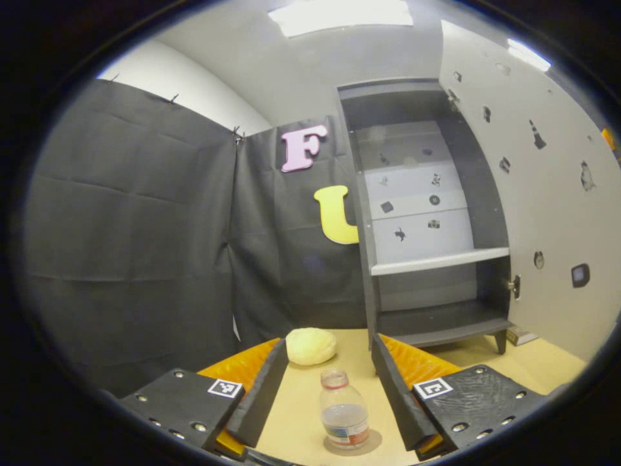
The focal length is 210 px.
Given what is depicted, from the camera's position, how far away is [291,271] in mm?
1027

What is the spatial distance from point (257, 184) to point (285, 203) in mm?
240

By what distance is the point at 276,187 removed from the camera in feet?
3.666

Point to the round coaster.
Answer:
(369, 443)

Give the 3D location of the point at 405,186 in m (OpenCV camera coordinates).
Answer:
(0.362, -0.204, 0.713)

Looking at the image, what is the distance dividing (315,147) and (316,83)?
5.511 ft

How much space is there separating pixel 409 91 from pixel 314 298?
1078 mm

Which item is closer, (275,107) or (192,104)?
(192,104)

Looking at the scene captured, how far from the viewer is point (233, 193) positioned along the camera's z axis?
46.66 inches

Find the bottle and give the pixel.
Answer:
(343,418)

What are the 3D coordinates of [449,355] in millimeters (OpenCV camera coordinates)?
(419, 432, 421)

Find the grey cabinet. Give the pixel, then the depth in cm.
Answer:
[427,213], 67.2 cm

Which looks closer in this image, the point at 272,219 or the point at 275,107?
the point at 272,219

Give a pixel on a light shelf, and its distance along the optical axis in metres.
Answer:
(439, 261), 0.407 metres

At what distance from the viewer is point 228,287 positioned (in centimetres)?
104.5

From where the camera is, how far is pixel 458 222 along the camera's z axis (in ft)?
2.033

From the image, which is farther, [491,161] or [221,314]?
[221,314]

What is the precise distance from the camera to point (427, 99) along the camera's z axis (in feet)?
1.629

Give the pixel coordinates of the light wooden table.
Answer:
(532, 366)

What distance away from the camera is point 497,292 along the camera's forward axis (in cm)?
39.7

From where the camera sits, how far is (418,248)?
2.232 ft

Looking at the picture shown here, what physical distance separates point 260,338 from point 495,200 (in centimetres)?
135.4
